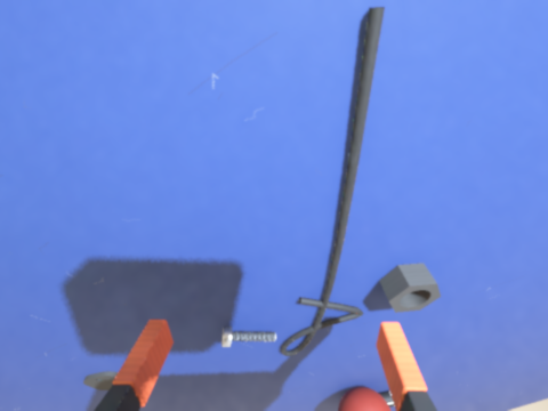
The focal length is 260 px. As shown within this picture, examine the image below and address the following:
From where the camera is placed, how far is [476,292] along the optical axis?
0.534 ft

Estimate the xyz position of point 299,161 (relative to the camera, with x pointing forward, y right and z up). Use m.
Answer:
(0.093, 0.009, 0.016)

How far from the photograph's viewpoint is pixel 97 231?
0.107 meters

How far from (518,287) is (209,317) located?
0.201m

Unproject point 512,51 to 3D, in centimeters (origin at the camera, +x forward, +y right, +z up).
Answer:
(7.4, 7.2, 4.6)

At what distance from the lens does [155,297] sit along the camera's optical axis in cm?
13.8

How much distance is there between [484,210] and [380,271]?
5.7cm

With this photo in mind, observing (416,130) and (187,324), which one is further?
(187,324)

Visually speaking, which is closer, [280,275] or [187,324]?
[280,275]

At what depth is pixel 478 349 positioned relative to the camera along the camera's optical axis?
22.8 cm

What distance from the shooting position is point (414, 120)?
0.086 m

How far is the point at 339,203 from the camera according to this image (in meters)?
0.107

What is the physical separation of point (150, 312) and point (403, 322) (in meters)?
0.168

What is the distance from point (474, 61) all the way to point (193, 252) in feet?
0.412

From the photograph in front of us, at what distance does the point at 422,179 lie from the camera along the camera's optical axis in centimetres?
10.2

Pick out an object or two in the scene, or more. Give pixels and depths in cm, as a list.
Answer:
- key [101,380]: 19.1 cm
- bolt [244,336]: 15.9 cm
- nut [407,283]: 12.8 cm

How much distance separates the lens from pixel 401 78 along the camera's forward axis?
77mm
